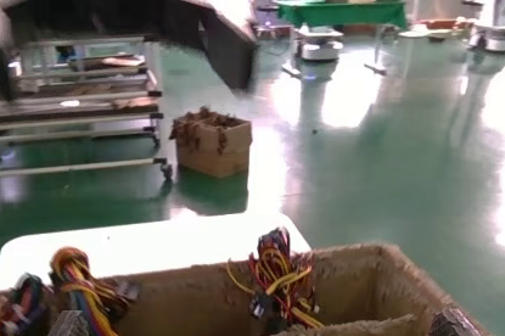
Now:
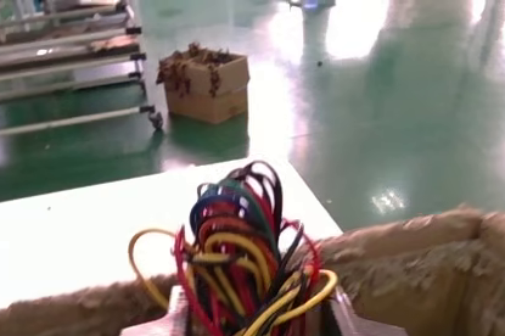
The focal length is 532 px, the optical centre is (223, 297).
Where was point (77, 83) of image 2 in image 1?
[95, 132]
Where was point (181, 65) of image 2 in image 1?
[193, 125]
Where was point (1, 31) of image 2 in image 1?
[34, 83]
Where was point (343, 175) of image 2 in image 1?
[331, 232]
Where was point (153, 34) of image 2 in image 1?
[166, 93]
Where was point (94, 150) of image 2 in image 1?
[109, 193]
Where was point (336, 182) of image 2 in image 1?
[324, 236]
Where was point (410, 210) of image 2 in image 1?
hidden
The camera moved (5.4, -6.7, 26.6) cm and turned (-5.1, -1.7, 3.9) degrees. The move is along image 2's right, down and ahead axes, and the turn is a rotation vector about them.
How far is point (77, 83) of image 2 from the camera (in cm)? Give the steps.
Same point in image 1: (95, 132)
Lens distortion: small
Without the rotation = (95, 132) rotated by (5.1, 1.7, -3.9) degrees = (95, 89)
Parallax in x = 95 - 77 = 18 px
Pixels from centre = 95 - 223 = -128 px
Depth = (focal length · move right - pixels from centre · move ahead) / parallax = (532 · 5.4 - (-128) · 26.6) / 18 = (2872.8 - (-3404.8)) / 18 = 6277.6 / 18 = 348.8 cm
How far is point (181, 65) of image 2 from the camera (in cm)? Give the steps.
Same point in image 1: (193, 125)
Lens distortion: small
Without the rotation = (193, 125) rotated by (5.1, 1.7, -3.9) degrees = (194, 73)
Parallax in x = 194 - 181 = 13 px
Pixels from centre = 194 - 223 = -29 px
Depth = (focal length · move right - pixels from centre · move ahead) / parallax = (532 · 5.4 - (-29) · 26.6) / 13 = (2872.8 - (-771.4)) / 13 = 3644.2 / 13 = 280.3 cm
